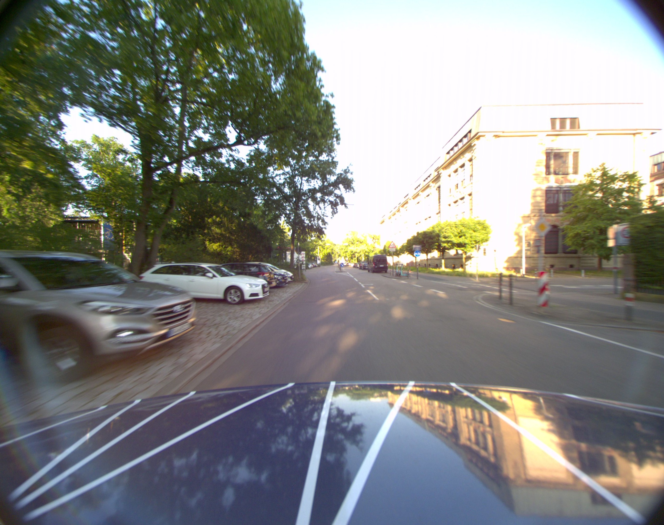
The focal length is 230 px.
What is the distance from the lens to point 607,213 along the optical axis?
21.4 meters

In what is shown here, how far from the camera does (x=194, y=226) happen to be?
69.6ft

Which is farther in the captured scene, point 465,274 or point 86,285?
point 465,274

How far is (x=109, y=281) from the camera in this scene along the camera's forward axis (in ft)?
13.9

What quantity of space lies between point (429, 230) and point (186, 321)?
92.1 ft

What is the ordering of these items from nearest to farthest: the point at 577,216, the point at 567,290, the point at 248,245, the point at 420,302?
1. the point at 420,302
2. the point at 567,290
3. the point at 248,245
4. the point at 577,216

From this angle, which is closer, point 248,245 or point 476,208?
point 248,245

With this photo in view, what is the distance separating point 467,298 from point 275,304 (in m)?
7.43

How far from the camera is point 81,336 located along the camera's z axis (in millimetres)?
2772

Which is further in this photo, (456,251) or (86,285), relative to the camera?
(456,251)

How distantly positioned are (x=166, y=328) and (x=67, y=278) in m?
2.29

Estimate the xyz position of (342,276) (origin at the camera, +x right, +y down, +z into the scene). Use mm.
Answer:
(870, 1065, 21228)

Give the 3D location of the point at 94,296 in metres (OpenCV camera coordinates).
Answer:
(-3.55, 0.46, 3.47)

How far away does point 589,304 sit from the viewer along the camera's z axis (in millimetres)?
7573

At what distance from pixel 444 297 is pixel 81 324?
961cm

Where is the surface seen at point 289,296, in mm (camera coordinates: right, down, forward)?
(-2092, 1536, 11254)

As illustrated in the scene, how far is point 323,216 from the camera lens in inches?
721

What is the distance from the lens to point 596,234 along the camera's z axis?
2188cm

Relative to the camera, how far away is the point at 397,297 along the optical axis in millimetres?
9183

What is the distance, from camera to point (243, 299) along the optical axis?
320 inches

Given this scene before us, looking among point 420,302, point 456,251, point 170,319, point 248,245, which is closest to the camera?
point 170,319

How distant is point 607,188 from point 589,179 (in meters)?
2.50

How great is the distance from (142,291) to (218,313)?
3.59 m
